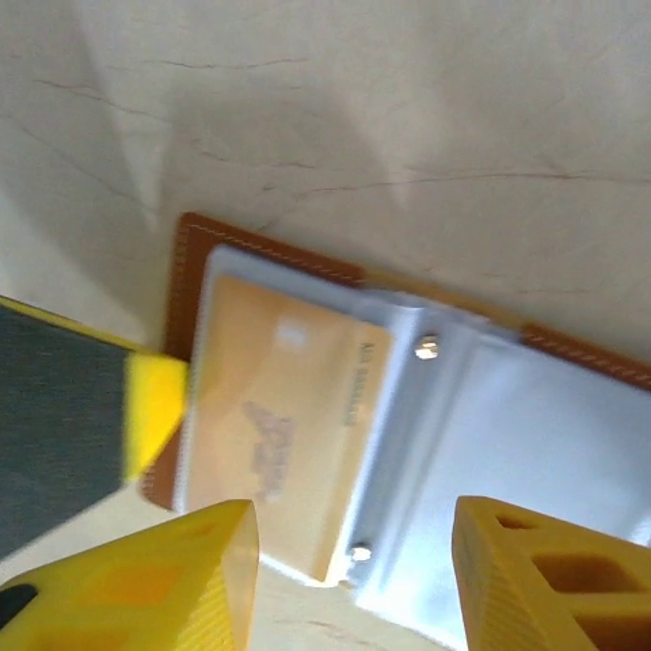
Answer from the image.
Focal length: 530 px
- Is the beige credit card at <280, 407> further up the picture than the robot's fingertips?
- Yes.
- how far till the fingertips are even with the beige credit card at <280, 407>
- 58 millimeters.
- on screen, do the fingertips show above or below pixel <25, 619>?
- Above.
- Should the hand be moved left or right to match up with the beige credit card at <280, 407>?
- Left.
